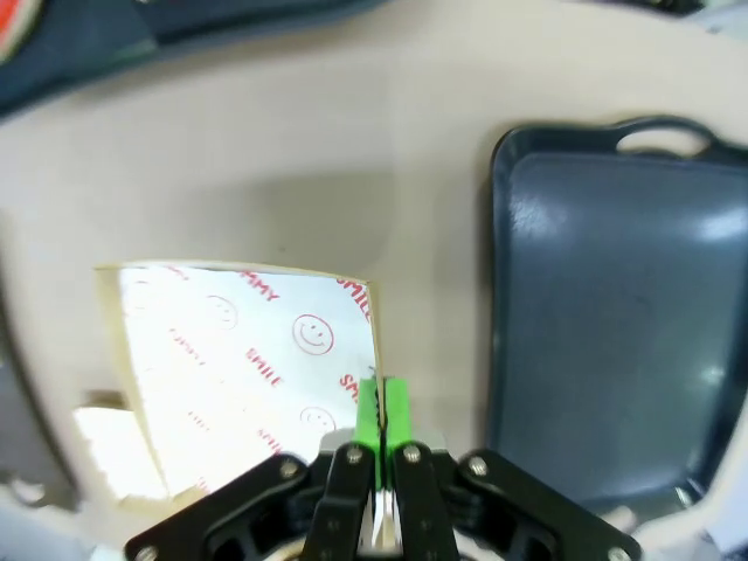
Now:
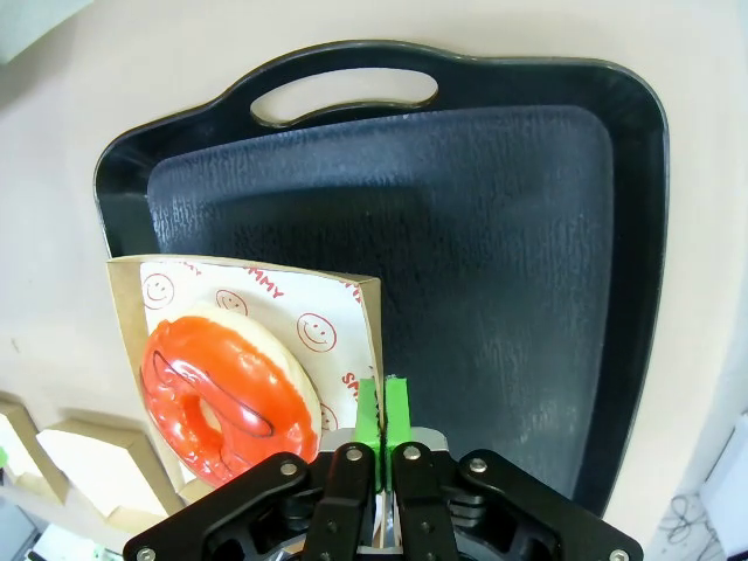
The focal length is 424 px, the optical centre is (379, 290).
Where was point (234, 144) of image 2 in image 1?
[590, 156]
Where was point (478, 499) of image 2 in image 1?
on the gripper
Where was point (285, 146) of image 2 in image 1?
[622, 165]
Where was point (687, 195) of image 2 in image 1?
out of view
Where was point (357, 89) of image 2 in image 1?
[662, 140]
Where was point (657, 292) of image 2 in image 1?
out of view
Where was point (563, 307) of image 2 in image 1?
[731, 280]
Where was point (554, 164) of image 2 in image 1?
[735, 198]
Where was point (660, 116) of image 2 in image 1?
out of view
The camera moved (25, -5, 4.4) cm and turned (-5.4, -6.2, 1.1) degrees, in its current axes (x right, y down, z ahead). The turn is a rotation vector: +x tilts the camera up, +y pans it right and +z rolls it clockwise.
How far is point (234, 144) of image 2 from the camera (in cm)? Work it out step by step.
Match in image 1: (590, 156)
Lens distortion: too large to triangulate
Depth by eye ≈ 19.7 cm
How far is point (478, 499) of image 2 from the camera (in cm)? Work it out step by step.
Match in image 1: it moves with the camera, so can't triangulate
Depth by eye ≈ 9.0 cm
